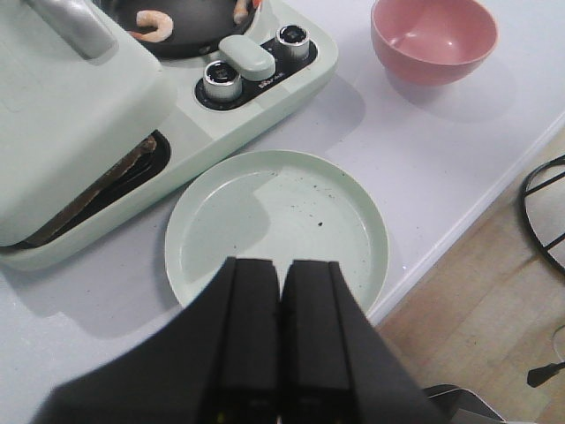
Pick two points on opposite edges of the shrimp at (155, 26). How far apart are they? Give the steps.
Actual size ≈ 3.8 cm
Opposite edges: (136, 23), (172, 29)
Size in pixels = √((172 - 136)² + (29 - 23)²) = 36 px
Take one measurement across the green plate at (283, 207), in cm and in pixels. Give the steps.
Actual size ≈ 18.3 cm
Opposite edges: (167, 226), (386, 233)
Size in pixels = √((386 - 167)² + (233 - 226)²) = 219 px
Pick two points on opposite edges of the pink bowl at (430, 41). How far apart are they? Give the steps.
Actual size ≈ 12.6 cm
Opposite edges: (372, 42), (495, 42)
Size in pixels = 495 - 372 = 123 px
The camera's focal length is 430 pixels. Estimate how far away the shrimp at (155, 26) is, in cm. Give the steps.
Depth = focal length · actual size / size in pixels = 430 · 3.8 / 36 = 45.4 cm
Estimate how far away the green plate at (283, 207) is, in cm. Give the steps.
Depth = focal length · actual size / size in pixels = 430 · 18.3 / 219 = 35.9 cm
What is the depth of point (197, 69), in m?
0.407
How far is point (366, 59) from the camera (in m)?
0.512
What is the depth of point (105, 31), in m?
0.289
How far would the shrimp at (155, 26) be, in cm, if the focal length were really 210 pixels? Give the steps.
Depth = focal length · actual size / size in pixels = 210 · 3.8 / 36 = 22.2 cm
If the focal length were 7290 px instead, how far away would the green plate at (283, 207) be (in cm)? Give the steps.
Depth = focal length · actual size / size in pixels = 7290 · 18.3 / 219 = 609.2 cm
